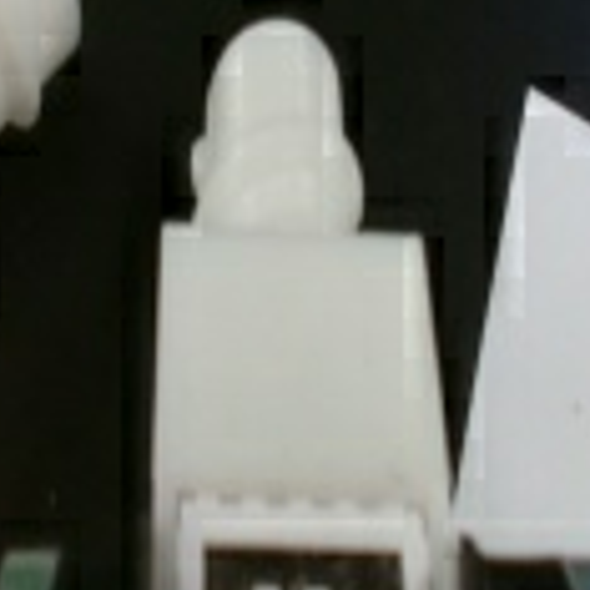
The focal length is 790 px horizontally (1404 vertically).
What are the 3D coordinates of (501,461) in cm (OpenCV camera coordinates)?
(3.1, 1.4, 12.2)

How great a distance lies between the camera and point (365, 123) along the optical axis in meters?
0.142

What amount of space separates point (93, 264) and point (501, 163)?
0.071 m

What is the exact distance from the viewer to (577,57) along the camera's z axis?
0.153 m

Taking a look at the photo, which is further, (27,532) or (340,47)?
(340,47)

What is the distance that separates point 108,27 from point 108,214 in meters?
0.025

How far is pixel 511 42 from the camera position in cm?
15.3

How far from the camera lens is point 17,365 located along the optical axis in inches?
4.63

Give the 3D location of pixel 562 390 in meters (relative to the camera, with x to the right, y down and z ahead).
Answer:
(0.041, 0.008, 0.127)

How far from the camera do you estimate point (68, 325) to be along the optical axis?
0.121m

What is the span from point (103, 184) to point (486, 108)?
69 mm

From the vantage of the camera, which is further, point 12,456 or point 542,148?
point 542,148

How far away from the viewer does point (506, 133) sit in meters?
0.145

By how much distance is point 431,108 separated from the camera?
0.475 ft

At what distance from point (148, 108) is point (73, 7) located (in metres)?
0.019

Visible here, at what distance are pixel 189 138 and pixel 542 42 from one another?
69 millimetres

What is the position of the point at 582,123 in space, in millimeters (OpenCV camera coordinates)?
(52, -18, 147)

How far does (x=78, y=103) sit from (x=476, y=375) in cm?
7.1

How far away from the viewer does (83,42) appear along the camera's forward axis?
0.140 metres

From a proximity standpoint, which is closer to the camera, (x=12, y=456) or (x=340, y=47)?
(x=12, y=456)

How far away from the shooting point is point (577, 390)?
127mm
